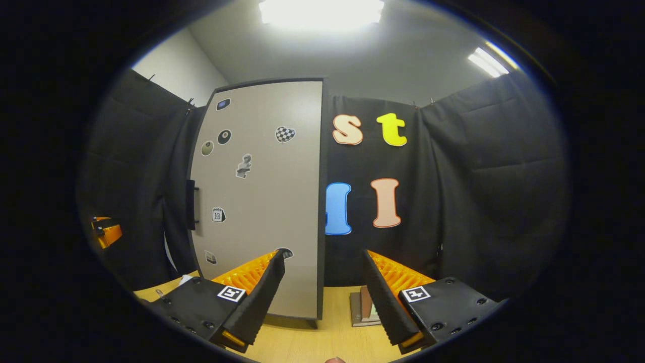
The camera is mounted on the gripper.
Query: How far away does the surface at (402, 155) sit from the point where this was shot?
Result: Roughly 90.2 cm.
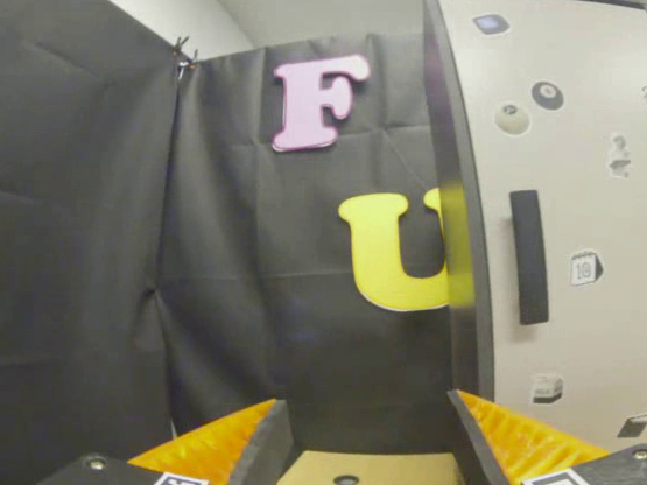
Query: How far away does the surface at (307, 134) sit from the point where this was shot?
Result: Roughly 99.3 cm.
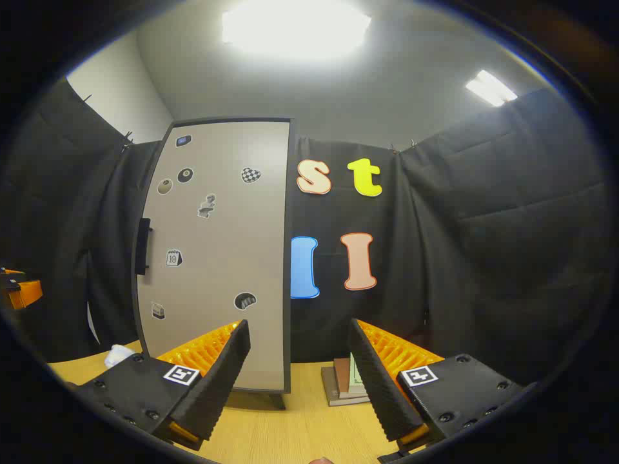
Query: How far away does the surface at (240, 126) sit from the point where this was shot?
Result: Roughly 48.8 cm.
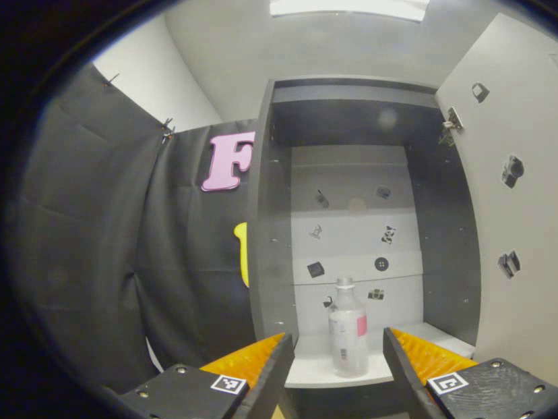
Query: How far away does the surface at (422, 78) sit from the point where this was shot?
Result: Roughly 150.9 cm.
